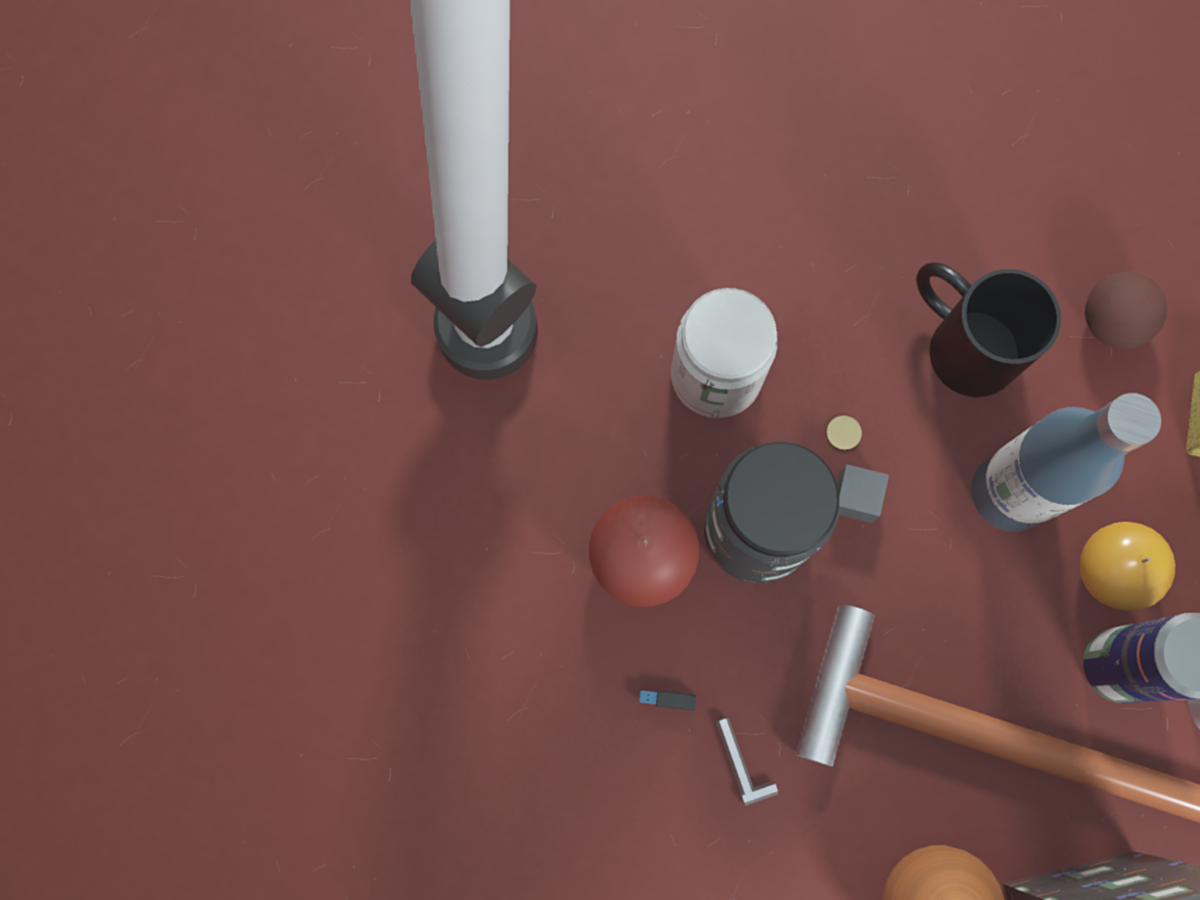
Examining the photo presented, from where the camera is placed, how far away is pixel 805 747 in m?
0.910

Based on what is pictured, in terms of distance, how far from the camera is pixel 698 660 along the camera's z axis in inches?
37.23

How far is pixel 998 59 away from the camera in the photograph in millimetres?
1043

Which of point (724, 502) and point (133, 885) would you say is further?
point (133, 885)

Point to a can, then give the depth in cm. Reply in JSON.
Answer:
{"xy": [1146, 660], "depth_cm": 82.9}

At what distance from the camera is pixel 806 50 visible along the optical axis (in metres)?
1.046

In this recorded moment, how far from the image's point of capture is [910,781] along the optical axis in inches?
36.50

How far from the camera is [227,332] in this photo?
0.999 metres

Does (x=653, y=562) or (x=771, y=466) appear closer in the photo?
(x=771, y=466)

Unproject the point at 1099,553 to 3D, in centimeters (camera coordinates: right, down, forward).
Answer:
(34.8, 7.2, 91.4)

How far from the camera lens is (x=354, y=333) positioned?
39.31 inches

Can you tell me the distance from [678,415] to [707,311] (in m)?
0.120

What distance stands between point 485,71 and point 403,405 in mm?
413

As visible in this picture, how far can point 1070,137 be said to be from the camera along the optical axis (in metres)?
1.029

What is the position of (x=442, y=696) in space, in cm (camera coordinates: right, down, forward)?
(-11.3, 17.7, 94.1)

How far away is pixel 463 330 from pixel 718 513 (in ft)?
0.688

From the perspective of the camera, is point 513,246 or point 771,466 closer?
point 771,466

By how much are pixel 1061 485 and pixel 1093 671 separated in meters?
0.175

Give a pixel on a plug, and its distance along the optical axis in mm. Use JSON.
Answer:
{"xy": [669, 699], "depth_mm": 927}
